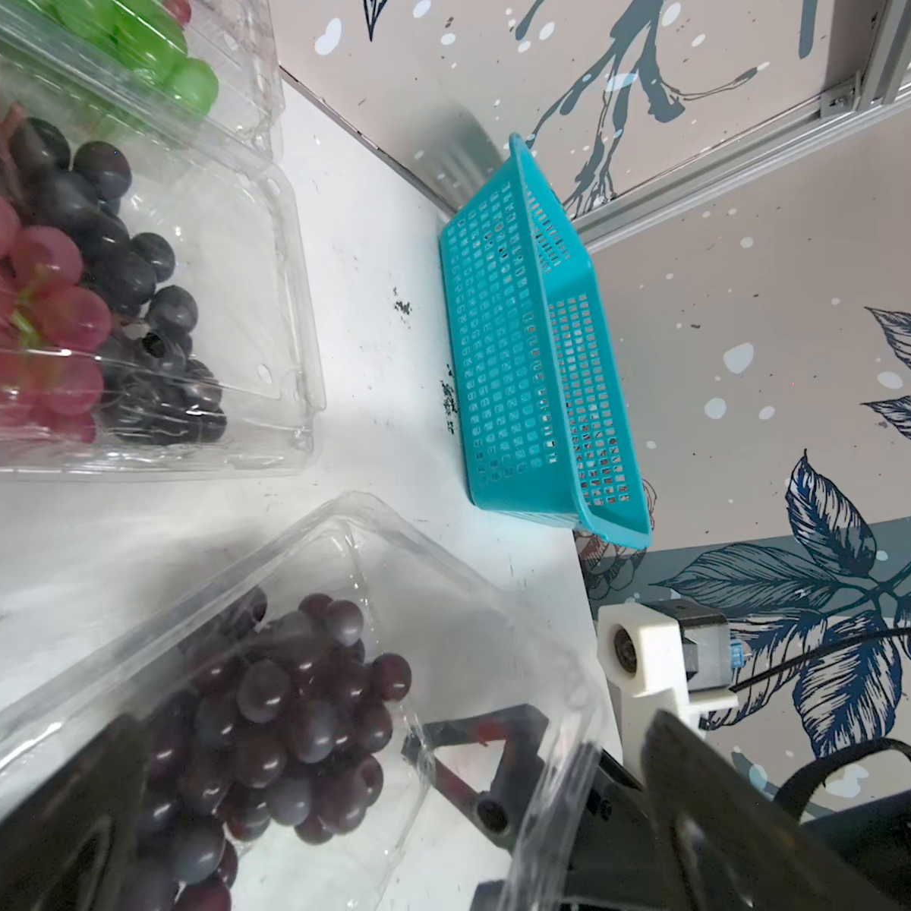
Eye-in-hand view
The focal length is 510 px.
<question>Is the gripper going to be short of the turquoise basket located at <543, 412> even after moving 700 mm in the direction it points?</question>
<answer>no</answer>
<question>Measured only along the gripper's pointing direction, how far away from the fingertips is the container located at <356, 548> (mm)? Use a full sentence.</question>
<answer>In the gripper's forward direction, the gap from the tips to the container located at <356, 548> measures 195 mm.</answer>
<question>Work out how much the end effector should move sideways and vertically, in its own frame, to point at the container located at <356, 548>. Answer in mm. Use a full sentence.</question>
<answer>The in-plane displacement from the gripper axis to the container located at <356, 548> amounts to 22 mm left and 109 mm down.</answer>
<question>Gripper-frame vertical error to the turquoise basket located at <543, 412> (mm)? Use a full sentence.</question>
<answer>The TCP, moving up or down in the gripper's own frame to center on the turquoise basket located at <543, 412>, needs to go 73 mm down.</answer>
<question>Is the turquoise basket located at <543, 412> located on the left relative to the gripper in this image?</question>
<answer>no</answer>
